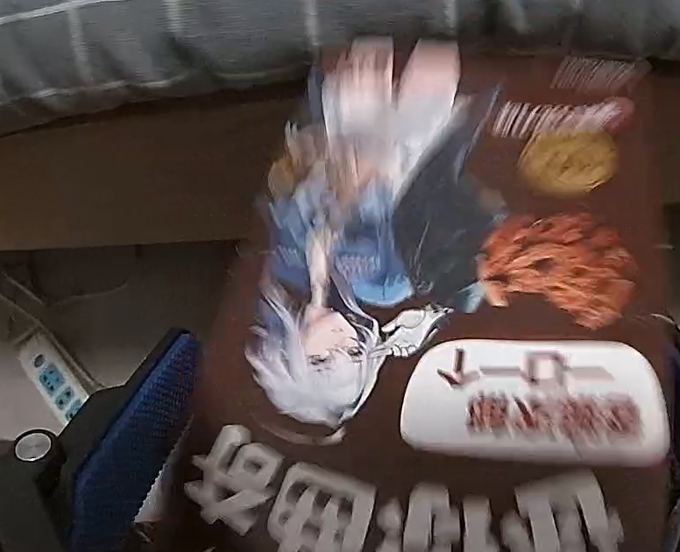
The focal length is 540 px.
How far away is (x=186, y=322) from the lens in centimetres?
65.2

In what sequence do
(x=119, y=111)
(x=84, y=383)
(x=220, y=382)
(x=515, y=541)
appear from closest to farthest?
1. (x=515, y=541)
2. (x=220, y=382)
3. (x=119, y=111)
4. (x=84, y=383)

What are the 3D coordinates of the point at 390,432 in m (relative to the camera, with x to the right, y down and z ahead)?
(0.008, 0.026, 0.085)

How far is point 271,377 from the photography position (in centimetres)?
9.3

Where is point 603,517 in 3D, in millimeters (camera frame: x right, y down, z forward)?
(39, 40, 72)

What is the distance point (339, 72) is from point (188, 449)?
8.3 cm

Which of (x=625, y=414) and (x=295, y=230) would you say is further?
(x=295, y=230)

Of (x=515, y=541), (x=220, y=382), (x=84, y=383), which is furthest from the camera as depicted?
(x=84, y=383)

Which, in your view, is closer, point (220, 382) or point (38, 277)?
point (220, 382)

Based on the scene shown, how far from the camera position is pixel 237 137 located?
272mm

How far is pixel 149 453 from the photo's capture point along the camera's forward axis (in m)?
0.093

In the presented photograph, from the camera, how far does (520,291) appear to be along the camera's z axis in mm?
89

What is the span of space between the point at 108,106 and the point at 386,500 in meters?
0.206

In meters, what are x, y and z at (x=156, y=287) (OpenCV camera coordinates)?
(-0.237, 0.021, 0.671)

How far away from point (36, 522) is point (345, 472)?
49mm

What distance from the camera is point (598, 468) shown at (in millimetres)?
75

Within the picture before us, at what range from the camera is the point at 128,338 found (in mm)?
655

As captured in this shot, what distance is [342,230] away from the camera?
0.099m

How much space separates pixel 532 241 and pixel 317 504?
0.192 ft

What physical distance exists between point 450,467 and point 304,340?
33 millimetres

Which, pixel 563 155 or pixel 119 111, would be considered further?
pixel 119 111

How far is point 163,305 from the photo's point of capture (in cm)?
66.3

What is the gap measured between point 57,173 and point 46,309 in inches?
18.17
